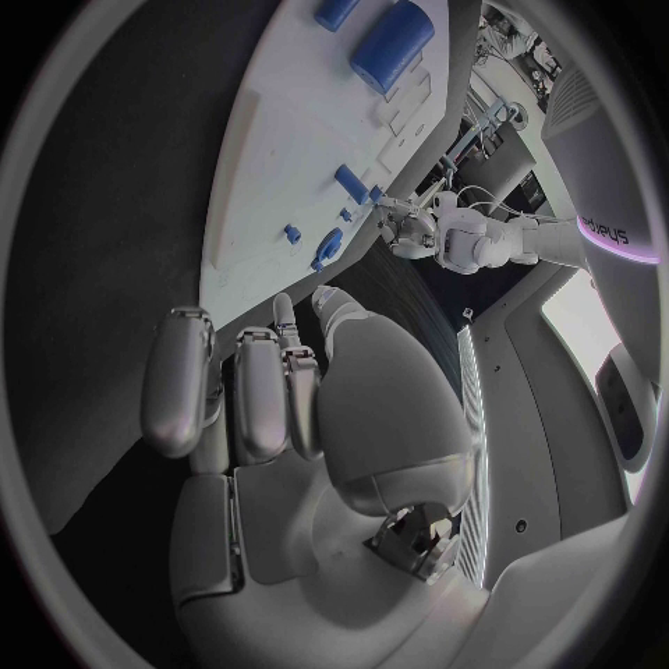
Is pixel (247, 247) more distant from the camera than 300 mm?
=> No.
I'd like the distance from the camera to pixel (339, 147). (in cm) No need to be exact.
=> 13 cm.
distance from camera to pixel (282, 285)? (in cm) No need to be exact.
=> 31 cm.
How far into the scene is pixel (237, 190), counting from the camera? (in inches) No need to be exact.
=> 4 in.
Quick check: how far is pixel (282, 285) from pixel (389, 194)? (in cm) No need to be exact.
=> 34 cm.
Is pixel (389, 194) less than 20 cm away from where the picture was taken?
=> No.
